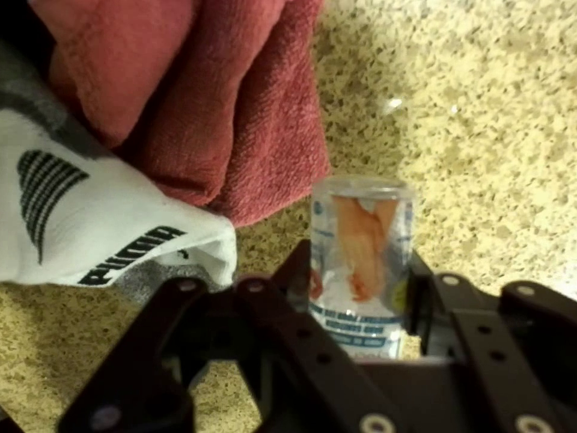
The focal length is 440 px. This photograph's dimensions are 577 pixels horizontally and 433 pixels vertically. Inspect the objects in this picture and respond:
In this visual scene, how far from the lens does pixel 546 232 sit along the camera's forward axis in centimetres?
24.5

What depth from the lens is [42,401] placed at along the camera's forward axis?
0.989 feet

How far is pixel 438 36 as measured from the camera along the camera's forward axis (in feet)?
0.669

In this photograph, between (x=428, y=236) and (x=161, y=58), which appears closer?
(x=161, y=58)

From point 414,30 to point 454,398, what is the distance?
16.8 cm

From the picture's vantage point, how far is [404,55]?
207 mm

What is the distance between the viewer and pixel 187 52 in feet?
0.547

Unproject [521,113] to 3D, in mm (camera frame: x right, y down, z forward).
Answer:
(112, -50, 218)

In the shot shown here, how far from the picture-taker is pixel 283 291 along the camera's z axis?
12.4 centimetres

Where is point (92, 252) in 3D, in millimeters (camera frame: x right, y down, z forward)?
(-77, 14, 171)

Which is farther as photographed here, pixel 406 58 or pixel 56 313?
pixel 56 313

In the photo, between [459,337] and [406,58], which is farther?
[406,58]

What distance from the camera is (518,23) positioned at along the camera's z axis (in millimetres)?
202

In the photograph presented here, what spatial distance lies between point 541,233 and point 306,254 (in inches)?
6.33

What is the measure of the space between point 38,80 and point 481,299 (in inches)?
6.07

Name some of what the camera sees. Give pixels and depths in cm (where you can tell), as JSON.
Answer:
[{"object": "reddish cloth", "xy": [268, 121], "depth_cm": 19.1}, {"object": "clear bottle", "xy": [364, 234]}, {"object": "white-grey sock", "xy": [63, 198], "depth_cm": 15.0}]

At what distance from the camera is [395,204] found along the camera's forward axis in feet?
0.419

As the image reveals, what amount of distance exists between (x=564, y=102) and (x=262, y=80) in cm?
14.6
